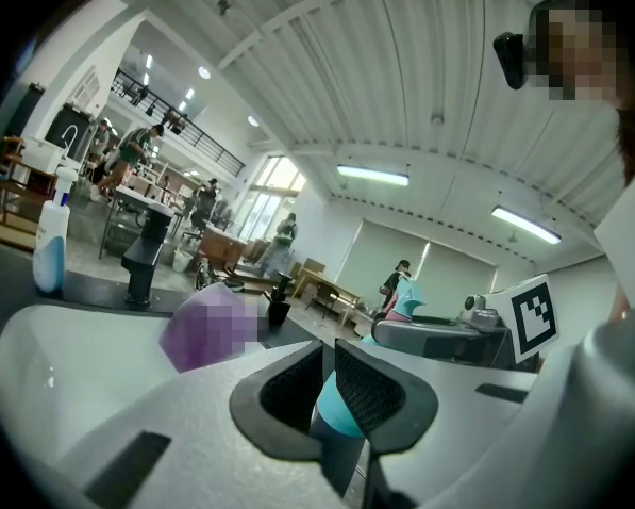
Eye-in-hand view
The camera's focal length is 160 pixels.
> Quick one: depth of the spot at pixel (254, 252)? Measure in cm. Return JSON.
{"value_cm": 378.2}
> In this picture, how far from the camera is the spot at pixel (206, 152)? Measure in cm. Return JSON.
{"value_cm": 384.4}
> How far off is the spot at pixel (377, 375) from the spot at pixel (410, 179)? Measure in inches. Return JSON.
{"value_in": 118.2}
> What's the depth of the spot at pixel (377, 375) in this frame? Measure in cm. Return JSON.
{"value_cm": 6.3}
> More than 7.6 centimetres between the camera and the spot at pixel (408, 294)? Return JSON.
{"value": true}
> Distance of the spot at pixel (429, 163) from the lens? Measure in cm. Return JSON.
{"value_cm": 169.2}
